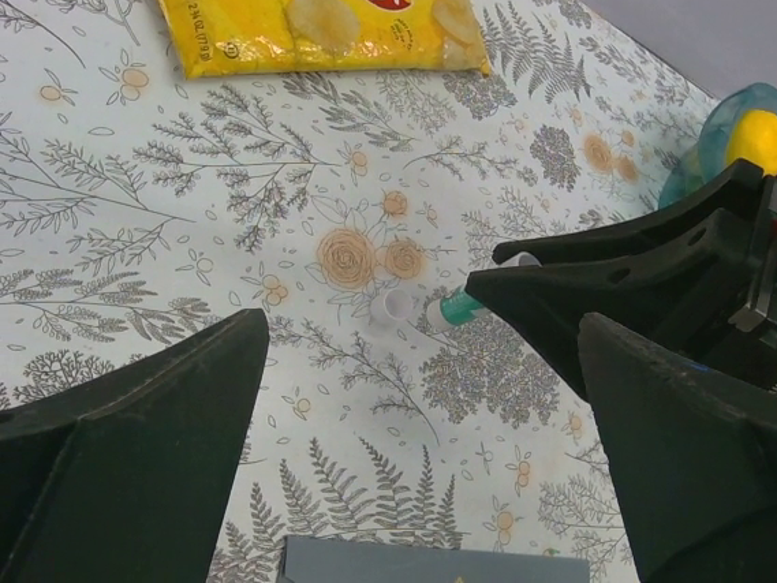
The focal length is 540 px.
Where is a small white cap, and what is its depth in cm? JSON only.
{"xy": [392, 306], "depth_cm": 33.8}
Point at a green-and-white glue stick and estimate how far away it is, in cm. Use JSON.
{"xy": [459, 309], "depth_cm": 28.7}
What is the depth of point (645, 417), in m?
0.104
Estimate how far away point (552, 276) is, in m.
0.226
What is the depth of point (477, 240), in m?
0.398
